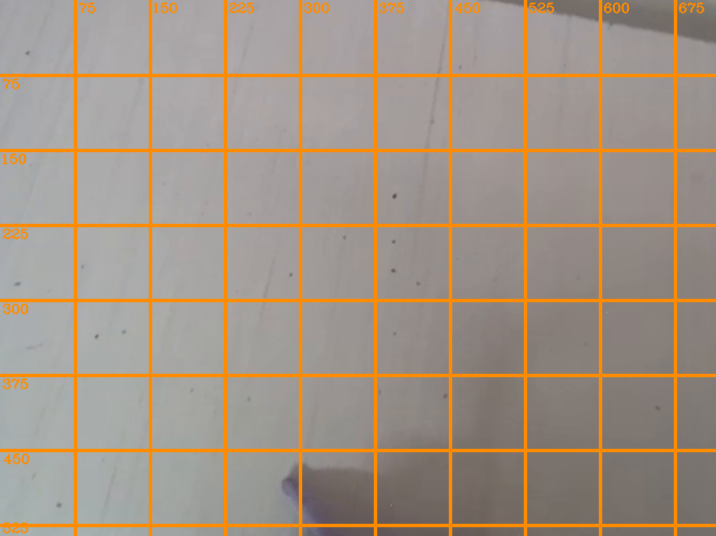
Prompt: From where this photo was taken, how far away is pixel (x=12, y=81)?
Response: 7.0 inches.

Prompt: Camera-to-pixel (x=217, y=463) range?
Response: 6.2 inches.

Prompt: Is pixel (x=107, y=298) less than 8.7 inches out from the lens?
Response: Yes.

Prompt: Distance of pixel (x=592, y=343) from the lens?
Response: 6.6 inches.

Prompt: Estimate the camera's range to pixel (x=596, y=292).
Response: 6.7 inches.

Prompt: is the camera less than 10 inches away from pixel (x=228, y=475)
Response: Yes.

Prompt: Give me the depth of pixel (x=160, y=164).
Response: 6.9 inches.

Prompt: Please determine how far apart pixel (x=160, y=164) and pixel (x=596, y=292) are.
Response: 4.6 inches.

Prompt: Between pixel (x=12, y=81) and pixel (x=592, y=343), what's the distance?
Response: 6.5 inches.

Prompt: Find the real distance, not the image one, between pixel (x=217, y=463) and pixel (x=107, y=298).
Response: 1.8 inches.

